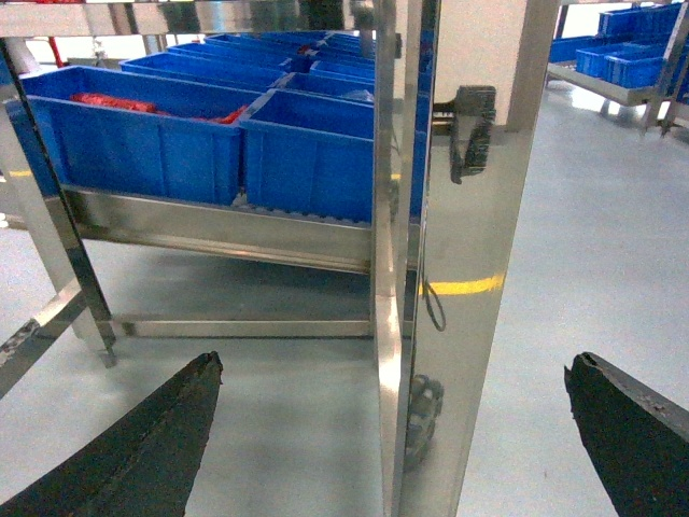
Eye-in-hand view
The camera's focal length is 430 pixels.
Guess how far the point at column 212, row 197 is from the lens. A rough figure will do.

87 centimeters

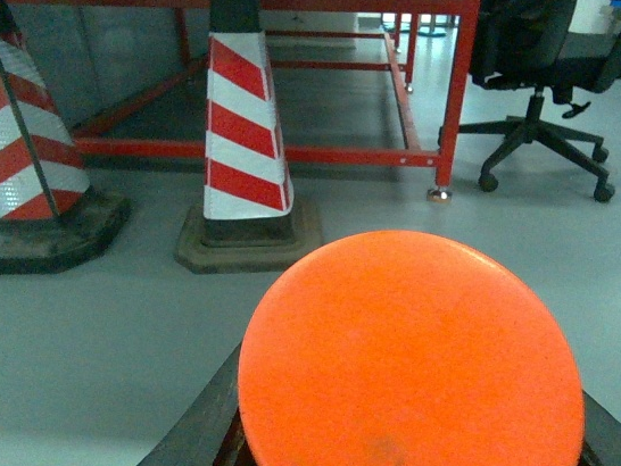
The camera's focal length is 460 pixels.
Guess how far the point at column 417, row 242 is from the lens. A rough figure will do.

7 centimeters

